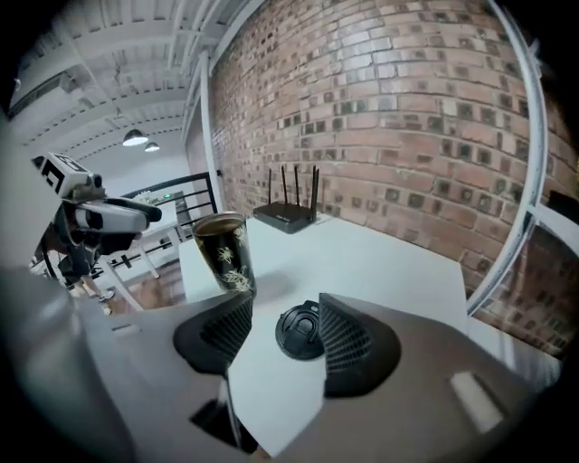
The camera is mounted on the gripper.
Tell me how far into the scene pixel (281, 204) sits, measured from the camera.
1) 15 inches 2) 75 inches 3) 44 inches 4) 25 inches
4
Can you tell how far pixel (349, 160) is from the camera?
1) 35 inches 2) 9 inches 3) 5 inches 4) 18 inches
4
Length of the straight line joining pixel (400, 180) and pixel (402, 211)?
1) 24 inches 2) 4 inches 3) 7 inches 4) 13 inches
2
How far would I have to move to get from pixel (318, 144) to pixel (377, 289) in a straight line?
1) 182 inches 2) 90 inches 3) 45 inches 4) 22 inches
4
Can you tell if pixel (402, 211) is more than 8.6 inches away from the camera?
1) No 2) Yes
2
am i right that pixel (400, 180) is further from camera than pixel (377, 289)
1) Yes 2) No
1
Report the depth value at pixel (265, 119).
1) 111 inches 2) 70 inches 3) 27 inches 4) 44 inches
3
